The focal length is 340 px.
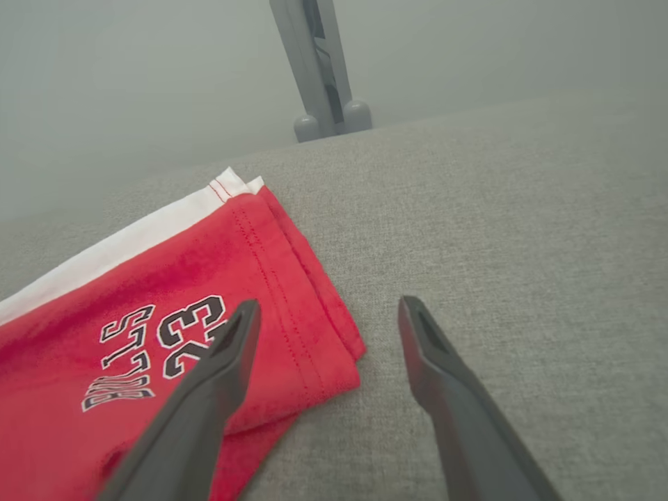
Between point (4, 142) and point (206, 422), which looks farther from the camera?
point (4, 142)

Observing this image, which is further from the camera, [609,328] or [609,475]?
[609,328]

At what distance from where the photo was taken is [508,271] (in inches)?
5.69

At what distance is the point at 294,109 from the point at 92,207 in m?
0.328

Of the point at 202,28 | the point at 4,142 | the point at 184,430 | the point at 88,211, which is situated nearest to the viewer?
the point at 184,430

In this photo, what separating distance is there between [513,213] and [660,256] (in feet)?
0.187

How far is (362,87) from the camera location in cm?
50.1

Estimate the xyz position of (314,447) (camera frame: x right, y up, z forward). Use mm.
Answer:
(-7, -70, 116)

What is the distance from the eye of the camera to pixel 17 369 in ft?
0.474

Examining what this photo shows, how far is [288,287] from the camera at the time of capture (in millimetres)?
151

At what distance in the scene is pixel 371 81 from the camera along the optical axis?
49.4 centimetres

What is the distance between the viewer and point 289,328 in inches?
5.33

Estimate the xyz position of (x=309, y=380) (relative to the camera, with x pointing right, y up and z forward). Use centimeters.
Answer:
(-0.9, -4.7, 12.1)

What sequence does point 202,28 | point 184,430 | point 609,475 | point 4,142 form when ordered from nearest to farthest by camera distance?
point 184,430, point 609,475, point 202,28, point 4,142

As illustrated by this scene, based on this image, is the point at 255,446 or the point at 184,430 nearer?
the point at 184,430

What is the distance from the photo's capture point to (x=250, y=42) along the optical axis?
17.87 inches

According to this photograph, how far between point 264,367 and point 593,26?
55.8 centimetres

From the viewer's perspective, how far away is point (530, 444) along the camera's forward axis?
103 millimetres

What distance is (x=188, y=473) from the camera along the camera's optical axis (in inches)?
2.24

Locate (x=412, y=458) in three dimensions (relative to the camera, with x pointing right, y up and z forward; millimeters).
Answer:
(26, -68, 107)

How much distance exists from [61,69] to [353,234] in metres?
0.544

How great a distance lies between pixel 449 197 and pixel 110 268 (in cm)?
17.5

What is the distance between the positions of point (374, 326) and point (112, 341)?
0.389 feet
